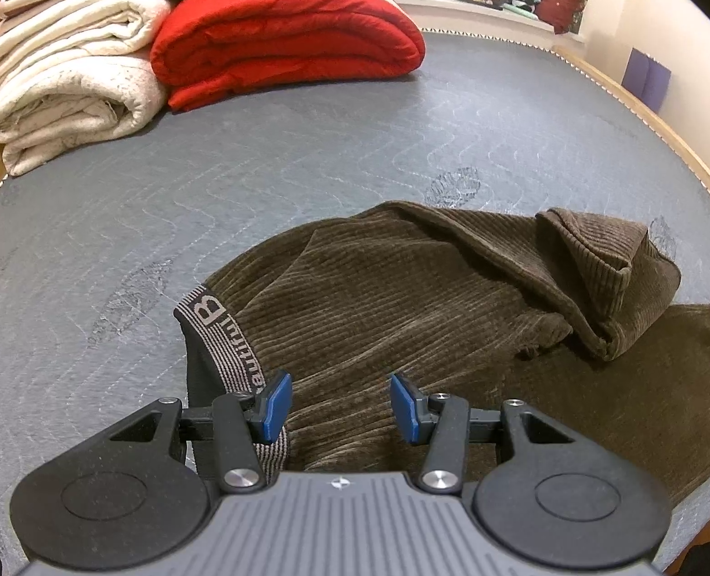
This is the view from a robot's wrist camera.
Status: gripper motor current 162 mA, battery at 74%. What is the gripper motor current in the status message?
The gripper motor current is 162 mA.

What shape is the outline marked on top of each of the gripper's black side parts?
It is an oval.

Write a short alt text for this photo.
A gripper faces a crumpled brown ribbed garment on a grey surface, with folded bedding behind it.

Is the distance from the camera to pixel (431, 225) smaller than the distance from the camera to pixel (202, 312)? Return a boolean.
False

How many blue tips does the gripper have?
Two blue tips.

